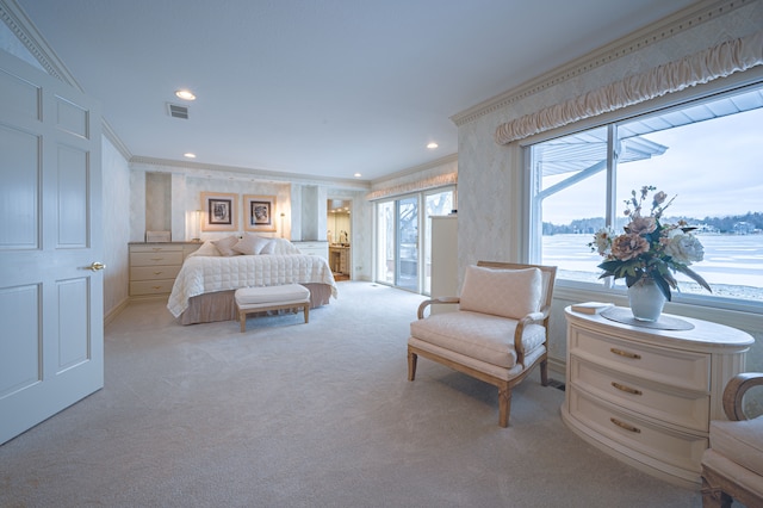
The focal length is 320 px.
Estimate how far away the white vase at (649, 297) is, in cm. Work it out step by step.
Opposite edges: (648, 278), (647, 321)
Real size ≈ 24.4 cm
Apparent size = √((648 - 647)² + (321 - 278)²) = 43 px
Depth = focal length · real size / apparent size = 320 · 24.4 / 43 = 181.6 cm
